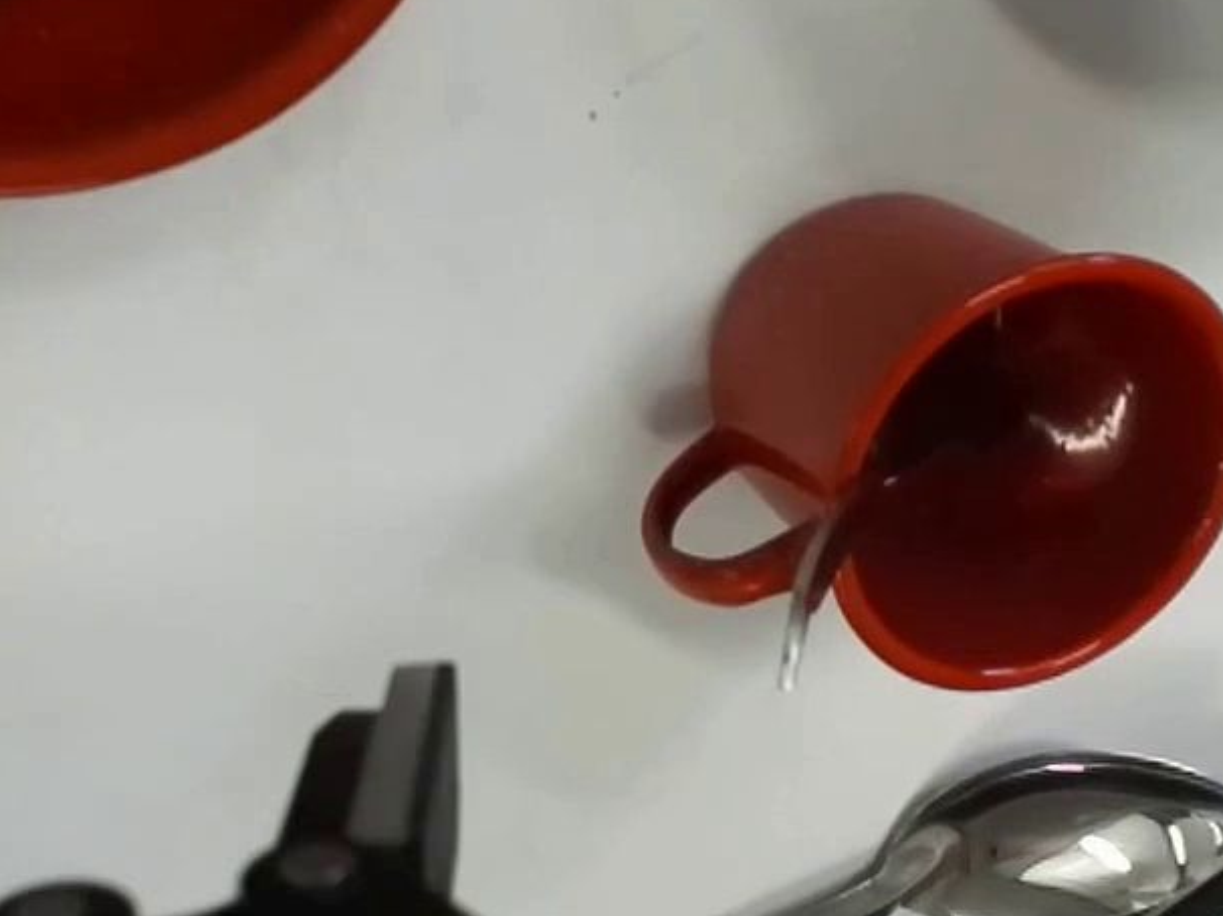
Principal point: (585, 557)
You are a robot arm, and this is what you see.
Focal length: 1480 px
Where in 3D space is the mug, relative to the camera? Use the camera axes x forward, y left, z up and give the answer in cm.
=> 34.0, -9.2, 3.8
